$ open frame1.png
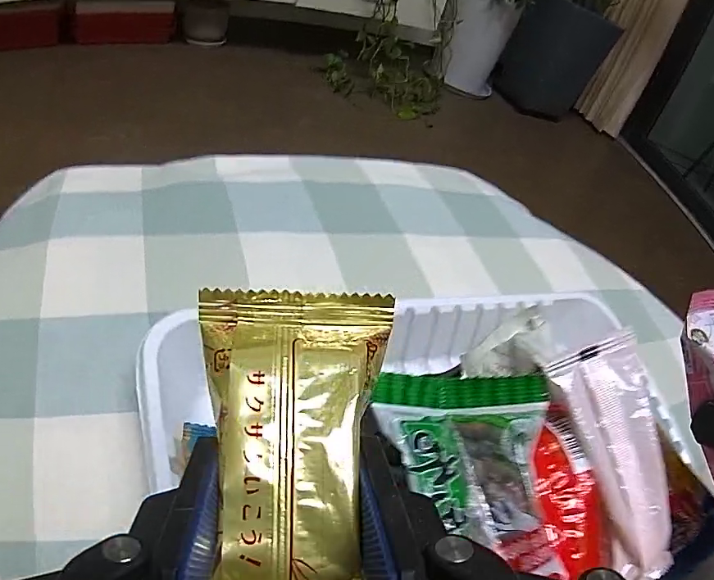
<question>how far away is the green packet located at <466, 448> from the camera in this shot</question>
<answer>Around 0.16 m.</answer>
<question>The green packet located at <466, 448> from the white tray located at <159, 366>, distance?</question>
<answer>I'd say 0.12 m.</answer>
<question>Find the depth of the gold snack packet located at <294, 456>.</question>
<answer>Roughly 0.11 m.</answer>
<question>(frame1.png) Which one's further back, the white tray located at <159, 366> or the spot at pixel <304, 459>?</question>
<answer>That's the white tray located at <159, 366>.</answer>
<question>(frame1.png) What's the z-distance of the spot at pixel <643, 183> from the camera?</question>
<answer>Looks like 2.10 m.</answer>
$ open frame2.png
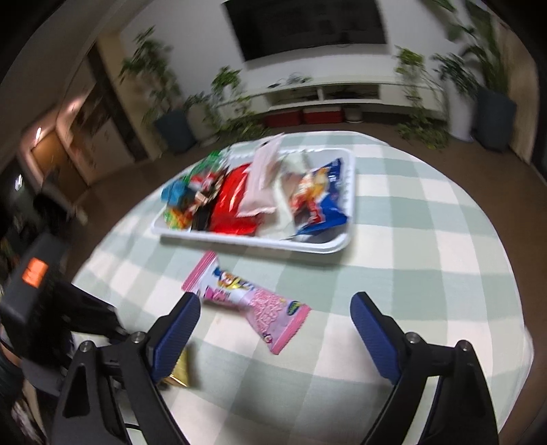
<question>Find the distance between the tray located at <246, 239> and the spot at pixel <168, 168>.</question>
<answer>Just about 2.25 m.</answer>
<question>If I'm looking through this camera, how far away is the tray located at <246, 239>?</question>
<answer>About 0.21 m.</answer>
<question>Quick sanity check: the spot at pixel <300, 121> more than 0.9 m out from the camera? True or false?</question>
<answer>true</answer>
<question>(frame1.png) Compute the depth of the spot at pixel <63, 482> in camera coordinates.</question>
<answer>The depth is 0.16 m.</answer>
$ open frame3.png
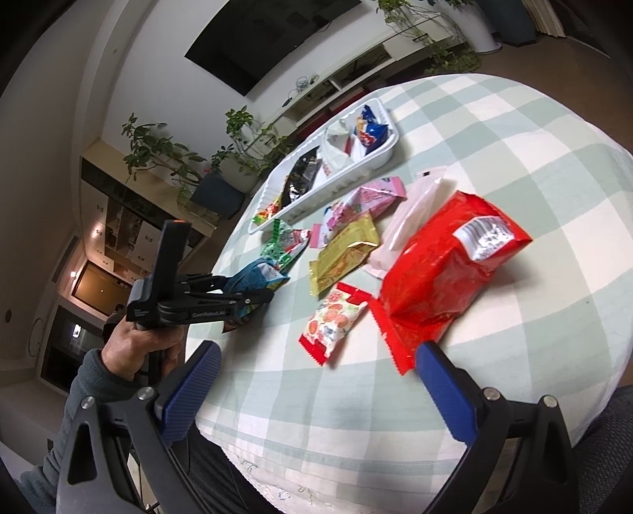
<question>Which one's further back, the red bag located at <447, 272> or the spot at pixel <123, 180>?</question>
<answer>The spot at pixel <123, 180>.</answer>
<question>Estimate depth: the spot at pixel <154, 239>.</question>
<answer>The depth is 3.15 m.</answer>
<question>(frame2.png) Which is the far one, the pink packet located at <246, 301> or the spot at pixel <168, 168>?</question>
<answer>Farther: the spot at pixel <168, 168></answer>
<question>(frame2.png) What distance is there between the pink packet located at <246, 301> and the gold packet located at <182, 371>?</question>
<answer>Around 0.09 m, point to point.</answer>
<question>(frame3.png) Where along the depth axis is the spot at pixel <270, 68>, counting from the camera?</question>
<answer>1.47 m or so.</answer>
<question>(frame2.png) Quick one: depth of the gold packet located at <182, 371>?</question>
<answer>Close to 0.15 m.</answer>
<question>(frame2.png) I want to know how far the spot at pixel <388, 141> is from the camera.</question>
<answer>I'd say 1.24 m.</answer>
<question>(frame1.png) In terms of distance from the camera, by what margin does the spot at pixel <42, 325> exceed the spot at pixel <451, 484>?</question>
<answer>0.06 m more distance.</answer>
